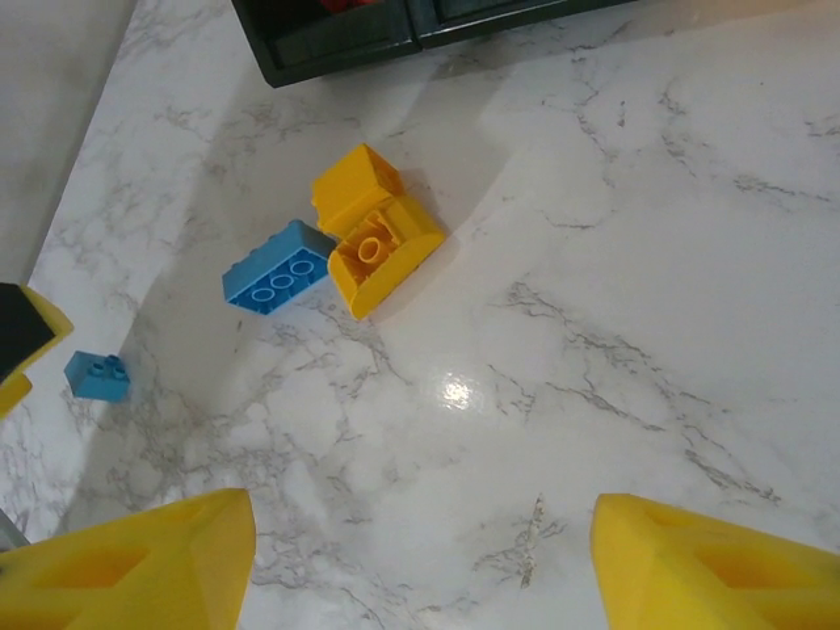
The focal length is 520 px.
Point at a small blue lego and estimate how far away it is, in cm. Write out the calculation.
Position in the image: (99, 374)
Endpoints: (94, 400), (99, 355)
Apparent size = √((99 - 94)² + (400 - 355)²) = 45 px
Real size ≈ 3.3 cm
Distance from the camera = focal length × real size / apparent size = 520 × 3.3 / 45 = 38.1 cm
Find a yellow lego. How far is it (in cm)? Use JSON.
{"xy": [377, 230], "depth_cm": 26.7}
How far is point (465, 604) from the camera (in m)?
0.209
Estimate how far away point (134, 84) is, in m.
0.522
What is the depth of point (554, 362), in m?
0.215
